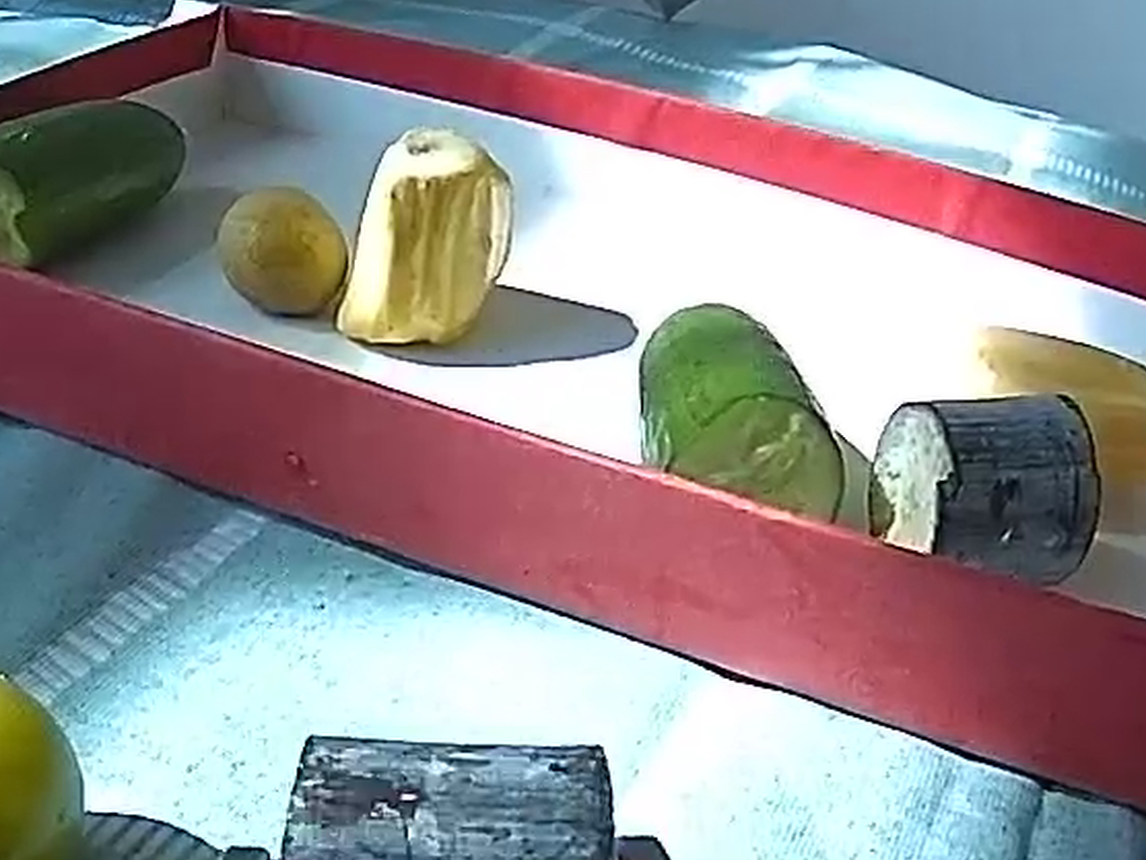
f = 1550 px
> For my lab report, what is the width of the small yellow fruit @ <287, 258>?
A: 11.8 cm
B: 5.8 cm
C: 2.8 cm
D: 1.4 cm
C
> distance camera the small yellow fruit @ <287, 258>
A: 229.9 cm
B: 119.9 cm
C: 62.5 cm
D: 32.6 cm
D
